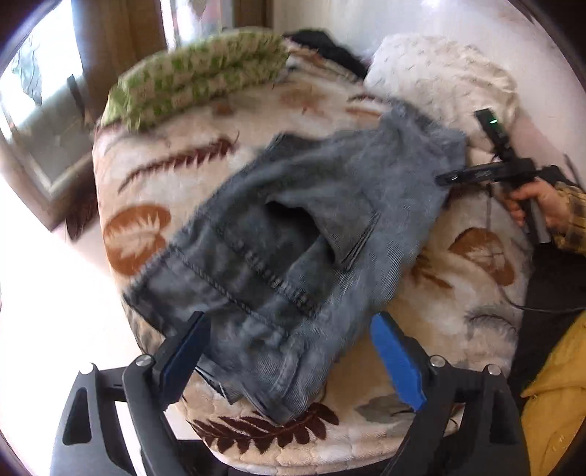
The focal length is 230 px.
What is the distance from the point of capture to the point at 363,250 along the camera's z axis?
7.94 inches

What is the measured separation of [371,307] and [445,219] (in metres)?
0.23

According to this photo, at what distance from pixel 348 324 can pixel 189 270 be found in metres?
0.14

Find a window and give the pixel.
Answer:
[44, 92]

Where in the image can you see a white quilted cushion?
(440, 73)

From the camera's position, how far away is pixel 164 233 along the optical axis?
0.24 meters

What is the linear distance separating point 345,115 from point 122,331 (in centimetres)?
87.5

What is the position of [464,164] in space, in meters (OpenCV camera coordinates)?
(0.354, -0.175, 0.327)

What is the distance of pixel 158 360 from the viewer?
0.232 ft

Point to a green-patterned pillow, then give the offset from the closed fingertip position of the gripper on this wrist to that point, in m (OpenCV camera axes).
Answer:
[198, 77], offset (-0.200, -0.418, 0.223)

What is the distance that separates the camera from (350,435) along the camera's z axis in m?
0.15

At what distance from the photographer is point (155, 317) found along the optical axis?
0.16 meters

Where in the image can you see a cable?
(542, 309)

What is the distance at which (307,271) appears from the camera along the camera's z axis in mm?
186

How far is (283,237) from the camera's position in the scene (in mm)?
204

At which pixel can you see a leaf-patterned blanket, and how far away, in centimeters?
[158, 176], 29.2 centimeters

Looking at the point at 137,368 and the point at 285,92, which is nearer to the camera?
the point at 137,368

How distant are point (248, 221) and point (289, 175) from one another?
7.6cm

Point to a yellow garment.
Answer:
[557, 395]

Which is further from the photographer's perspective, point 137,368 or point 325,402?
point 325,402

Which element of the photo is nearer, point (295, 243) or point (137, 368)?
point (137, 368)

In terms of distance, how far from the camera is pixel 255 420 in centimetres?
15.9

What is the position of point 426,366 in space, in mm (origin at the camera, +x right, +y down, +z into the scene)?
(52, 44, 66)
